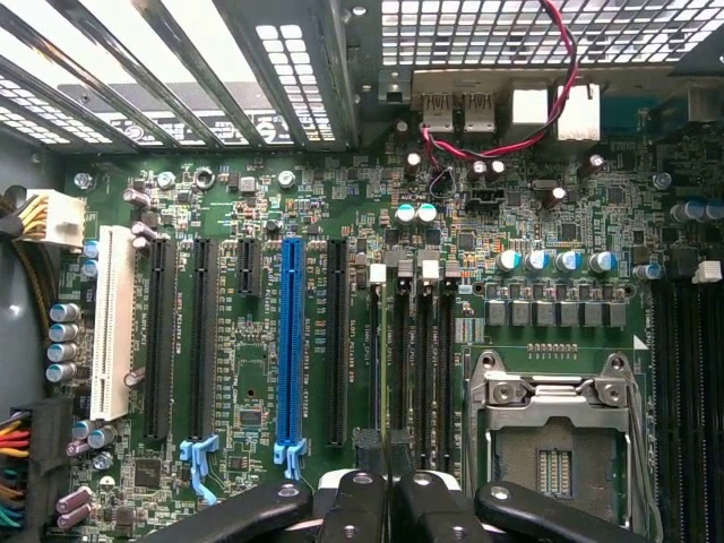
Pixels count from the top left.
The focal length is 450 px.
Which of the two, pixel x=438, y=221 or pixel x=488, y=63, is further from the camera? Answer: pixel x=438, y=221
Under 39 cm from the camera, pixel x=380, y=78? Answer: yep
What's the camera depth reading for pixel x=94, y=458? Answer: ~20.4 cm
